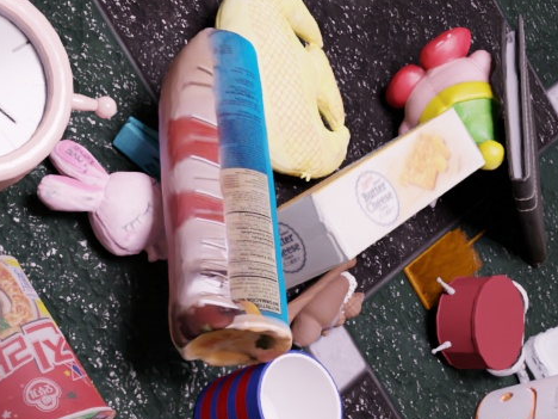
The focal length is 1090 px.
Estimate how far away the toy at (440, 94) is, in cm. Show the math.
Opposite edges: (452, 28), (493, 169)
Real size ~ 13.0 cm
Apparent size = sqrt((493 - 452)**2 + (169 - 28)**2) = 147 px
Distance from the camera = focal length * real size / apparent size = 1090 * 13.0 / 147 = 96.4 cm
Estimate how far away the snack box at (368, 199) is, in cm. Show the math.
Opposite edges: (281, 253), (473, 140)
Real size ~ 17.8 cm
Apparent size = sqrt((473 - 281)**2 + (253 - 140)**2) = 223 px
Distance from the camera = focal length * real size / apparent size = 1090 * 17.8 / 223 = 87.0 cm
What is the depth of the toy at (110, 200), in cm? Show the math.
Opposite edges: (37, 186), (166, 246)
Real size ~ 9.8 cm
Apparent size = sqrt((166 - 37)**2 + (246 - 186)**2) = 142 px
Distance from the camera = focal length * real size / apparent size = 1090 * 9.8 / 142 = 75.2 cm
